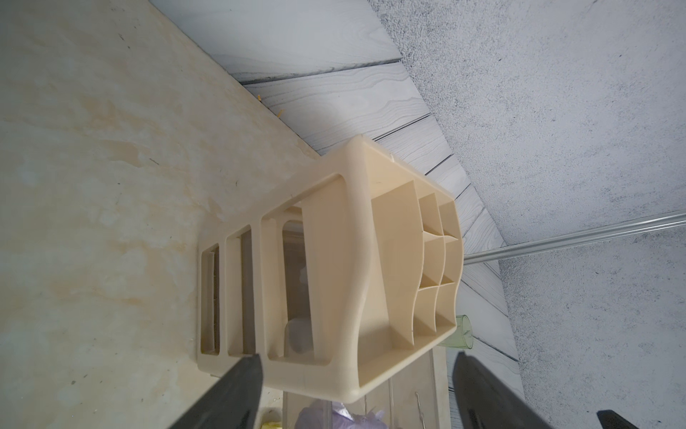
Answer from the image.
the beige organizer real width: 168mm
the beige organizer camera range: 161mm
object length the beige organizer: 353mm
